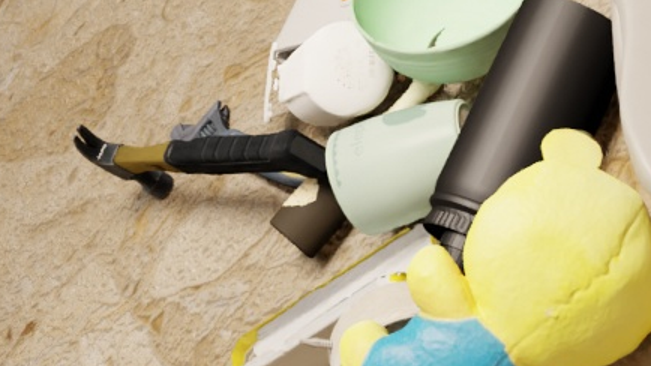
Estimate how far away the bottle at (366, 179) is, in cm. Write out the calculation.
Edges: (432, 83), (313, 256)
Actual size parallel to the image plane ~ 16.7 cm
Size in pixels = sqrt((432 - 313)**2 + (256 - 83)**2) = 210 px
Focal length ~ 1380 px
Depth = focal length * actual size / size in pixels = 1380 * 16.7 / 210 = 109.7 cm
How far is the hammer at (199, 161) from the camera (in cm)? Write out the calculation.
Edges: (78, 150), (325, 153)
Actual size parallel to the image plane ~ 20.9 cm
Size in pixels = sqrt((325 - 78)**2 + (153 - 150)**2) = 247 px
Depth = focal length * actual size / size in pixels = 1380 * 20.9 / 247 = 116.8 cm
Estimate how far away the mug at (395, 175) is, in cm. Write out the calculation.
Edges: (325, 147), (453, 146)
Actual size parallel to the image plane ~ 9.6 cm
Size in pixels = sqrt((453 - 325)**2 + (147 - 146)**2) = 128 px
Depth = focal length * actual size / size in pixels = 1380 * 9.6 / 128 = 103.5 cm
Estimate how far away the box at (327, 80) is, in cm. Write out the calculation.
Edges: (286, 109), (369, 44)
Actual size parallel to the image plane ~ 8.8 cm
Size in pixels = sqrt((369 - 286)**2 + (109 - 44)**2) = 105 px
Depth = focal length * actual size / size in pixels = 1380 * 8.8 / 105 = 115.7 cm
